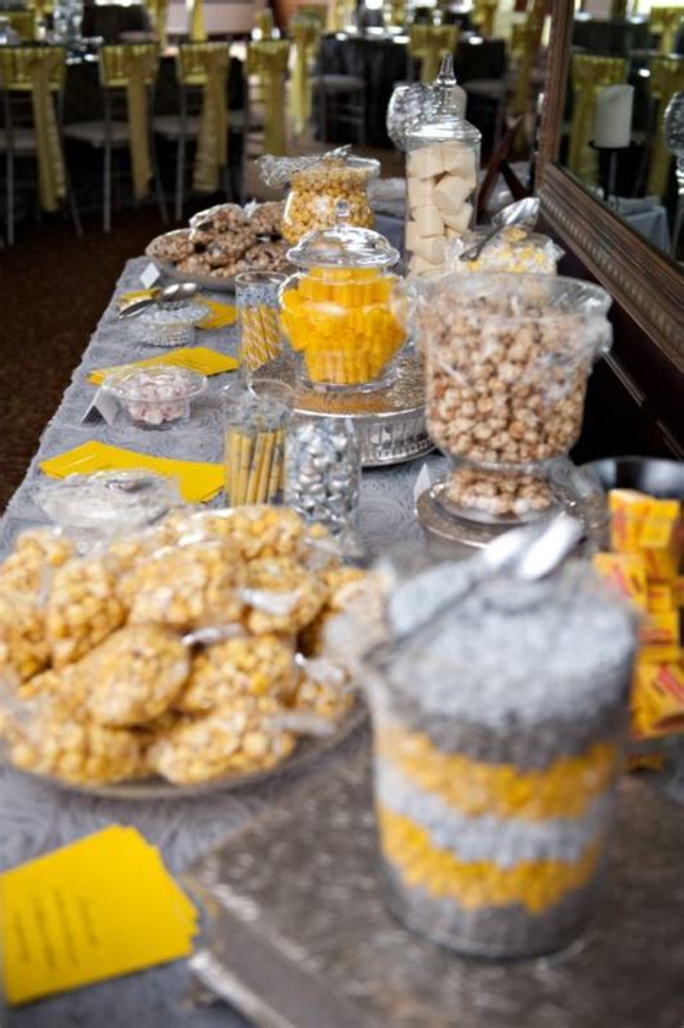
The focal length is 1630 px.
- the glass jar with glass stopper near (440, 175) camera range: 230 centimeters
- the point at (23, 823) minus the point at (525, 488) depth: -29 centimeters
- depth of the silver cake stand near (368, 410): 193 centimeters
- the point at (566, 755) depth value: 118 centimeters
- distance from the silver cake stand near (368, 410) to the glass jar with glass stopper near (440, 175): 53 centimeters
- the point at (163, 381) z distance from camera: 215 centimeters
